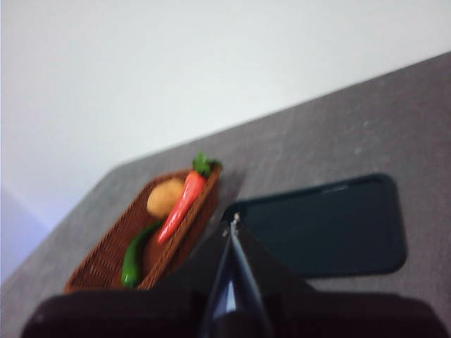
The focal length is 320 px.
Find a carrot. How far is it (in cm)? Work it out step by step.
Pixel: (196, 179)
Endpoints: (162, 243), (207, 158)
Apparent size = √((207 - 162)² + (243 - 158)²) = 96 px
Physical size ≈ 16.8 cm
Distance = focal length · physical size / apparent size = 320 · 16.8 / 96 = 56.0 cm
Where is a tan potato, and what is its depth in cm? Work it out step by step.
Pixel: (165, 195)
Endpoints: (152, 214), (176, 178)
Apparent size = √((176 - 152)² + (214 - 178)²) = 43 px
Physical size ≈ 8.3 cm
Distance = focal length · physical size / apparent size = 320 · 8.3 / 43 = 61.8 cm
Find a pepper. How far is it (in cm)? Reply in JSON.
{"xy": [132, 276], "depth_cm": 47.8}
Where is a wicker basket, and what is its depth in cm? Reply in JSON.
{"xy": [99, 271], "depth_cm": 54.3}
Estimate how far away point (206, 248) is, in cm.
10.3
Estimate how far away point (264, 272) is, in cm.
8.8
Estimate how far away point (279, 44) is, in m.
0.717
